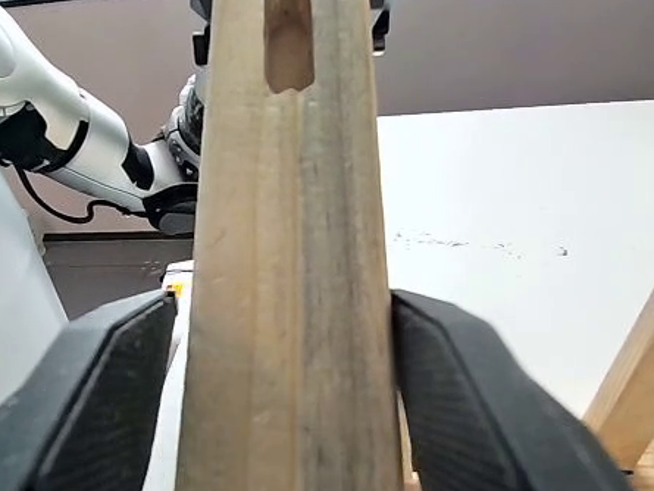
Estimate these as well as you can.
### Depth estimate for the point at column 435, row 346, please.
Around 0.076 meters

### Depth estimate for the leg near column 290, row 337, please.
Around 0.084 meters

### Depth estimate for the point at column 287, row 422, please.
Around 0.078 meters

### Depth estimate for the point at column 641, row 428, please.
Around 0.272 meters

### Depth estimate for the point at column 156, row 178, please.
Around 0.399 meters

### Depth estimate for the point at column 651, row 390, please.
Around 0.252 meters

